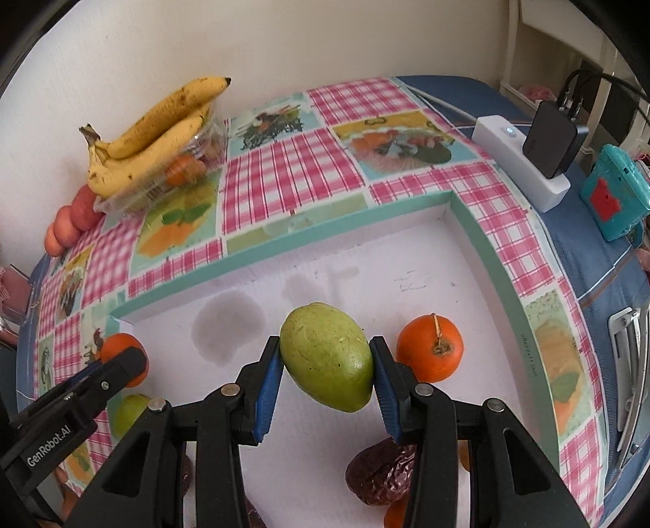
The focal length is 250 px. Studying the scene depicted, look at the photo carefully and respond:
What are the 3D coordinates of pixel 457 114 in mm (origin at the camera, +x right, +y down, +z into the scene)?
(164, -202, 225)

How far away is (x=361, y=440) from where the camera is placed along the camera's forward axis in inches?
4.72

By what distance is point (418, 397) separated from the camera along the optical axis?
0.070m

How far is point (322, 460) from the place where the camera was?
0.118 meters

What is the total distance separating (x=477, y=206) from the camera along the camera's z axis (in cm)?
16.3

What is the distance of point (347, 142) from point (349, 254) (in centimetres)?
13.2

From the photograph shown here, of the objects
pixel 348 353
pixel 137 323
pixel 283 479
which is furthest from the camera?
pixel 137 323

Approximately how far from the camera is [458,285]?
145 mm

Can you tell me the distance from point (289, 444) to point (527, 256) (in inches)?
8.42

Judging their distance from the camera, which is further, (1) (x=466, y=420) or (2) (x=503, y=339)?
(2) (x=503, y=339)

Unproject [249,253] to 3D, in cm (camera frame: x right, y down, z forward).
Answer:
(-4.7, -1.6, 15.3)

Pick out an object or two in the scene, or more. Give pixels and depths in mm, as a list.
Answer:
- white power strip (520, 163): 158 mm
- date (380, 473): 88 mm
- green fruit (329, 362): 93 mm

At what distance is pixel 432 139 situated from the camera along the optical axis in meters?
0.204

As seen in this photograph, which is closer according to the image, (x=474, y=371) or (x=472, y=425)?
(x=472, y=425)

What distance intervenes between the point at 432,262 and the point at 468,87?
36.1 cm

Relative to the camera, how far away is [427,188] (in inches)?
6.88

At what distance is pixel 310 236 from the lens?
0.501 ft

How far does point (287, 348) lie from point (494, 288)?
0.124 metres
